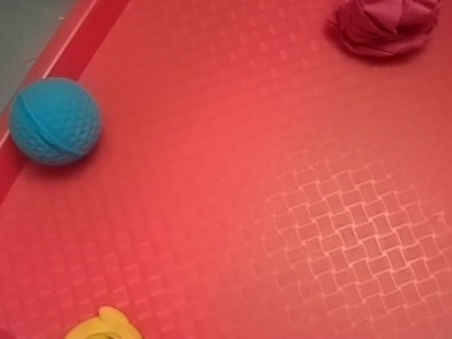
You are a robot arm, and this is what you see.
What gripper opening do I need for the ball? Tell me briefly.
4.1 centimeters or so.
